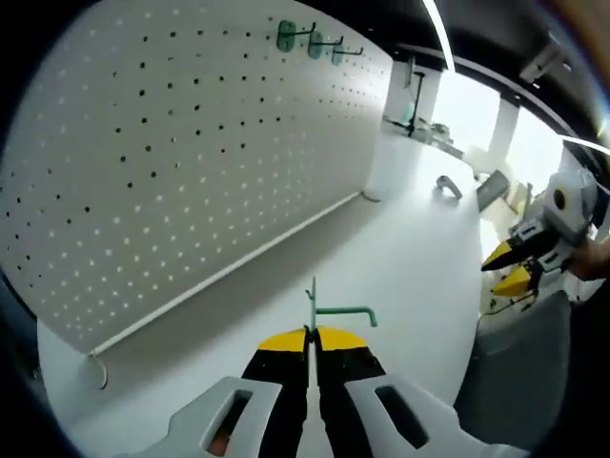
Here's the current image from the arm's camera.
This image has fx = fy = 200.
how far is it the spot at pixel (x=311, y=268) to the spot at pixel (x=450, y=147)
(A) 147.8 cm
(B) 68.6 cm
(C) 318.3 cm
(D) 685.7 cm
(C)
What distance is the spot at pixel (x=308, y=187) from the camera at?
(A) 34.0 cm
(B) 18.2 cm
(A)
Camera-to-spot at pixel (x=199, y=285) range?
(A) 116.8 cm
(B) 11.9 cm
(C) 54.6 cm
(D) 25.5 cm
(D)
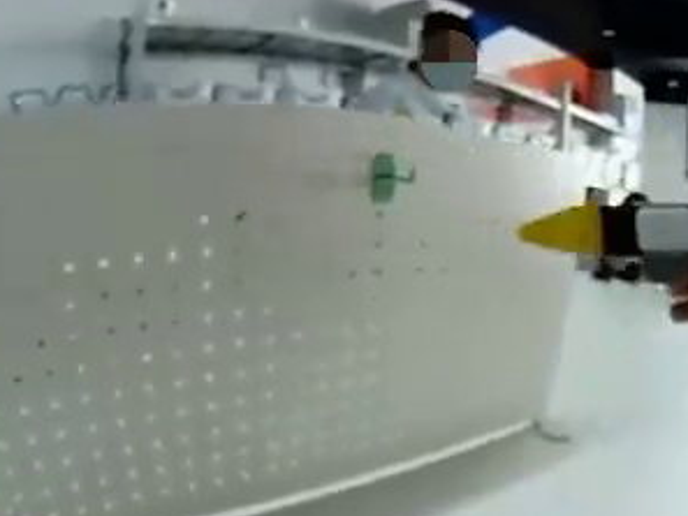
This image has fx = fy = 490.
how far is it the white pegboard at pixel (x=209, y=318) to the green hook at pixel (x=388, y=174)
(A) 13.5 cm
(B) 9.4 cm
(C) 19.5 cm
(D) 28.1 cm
(C)
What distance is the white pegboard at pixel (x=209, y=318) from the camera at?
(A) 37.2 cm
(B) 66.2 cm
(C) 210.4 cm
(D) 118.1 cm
(A)
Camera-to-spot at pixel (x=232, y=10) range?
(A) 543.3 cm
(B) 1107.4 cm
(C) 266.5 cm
(C)
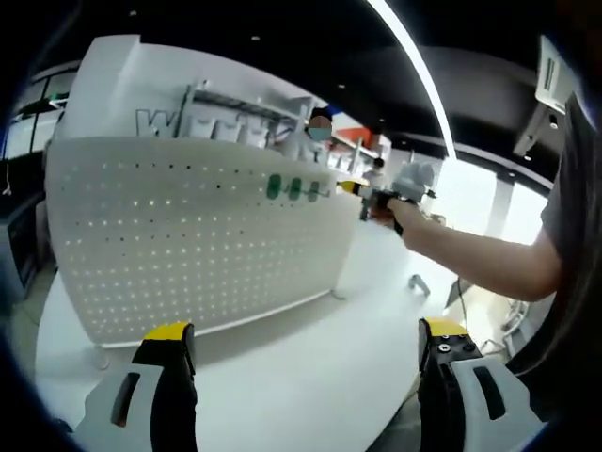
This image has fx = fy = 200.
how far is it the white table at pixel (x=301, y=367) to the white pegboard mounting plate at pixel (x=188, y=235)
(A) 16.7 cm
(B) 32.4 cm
(B)
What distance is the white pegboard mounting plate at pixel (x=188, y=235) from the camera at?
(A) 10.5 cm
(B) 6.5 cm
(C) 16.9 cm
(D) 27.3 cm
(D)
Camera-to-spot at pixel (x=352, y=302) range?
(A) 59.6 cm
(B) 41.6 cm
(A)
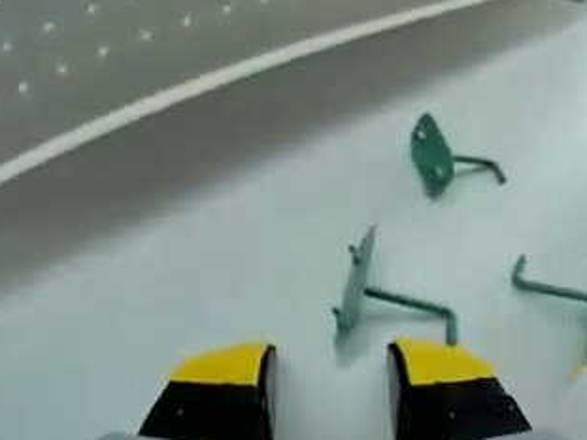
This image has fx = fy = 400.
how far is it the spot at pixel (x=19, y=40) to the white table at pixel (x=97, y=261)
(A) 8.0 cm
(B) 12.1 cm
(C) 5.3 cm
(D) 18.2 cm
(B)
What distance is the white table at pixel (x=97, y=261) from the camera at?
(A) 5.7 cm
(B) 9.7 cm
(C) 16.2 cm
(C)
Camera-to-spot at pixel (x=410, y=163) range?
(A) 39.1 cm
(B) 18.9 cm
(B)
